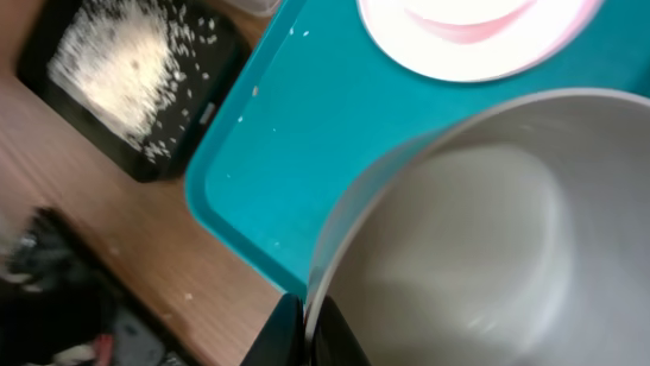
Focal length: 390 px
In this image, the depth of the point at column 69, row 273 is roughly forty-one centimetres.
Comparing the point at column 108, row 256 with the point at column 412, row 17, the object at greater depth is the point at column 108, row 256.
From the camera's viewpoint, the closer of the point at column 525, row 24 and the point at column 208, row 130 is the point at column 525, row 24.
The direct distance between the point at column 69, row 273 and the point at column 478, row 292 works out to forty-five centimetres.
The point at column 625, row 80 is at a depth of twenty-nine centimetres.
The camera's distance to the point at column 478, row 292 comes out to thirteen centimetres.
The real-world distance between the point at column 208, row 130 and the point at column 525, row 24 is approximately thirty centimetres.
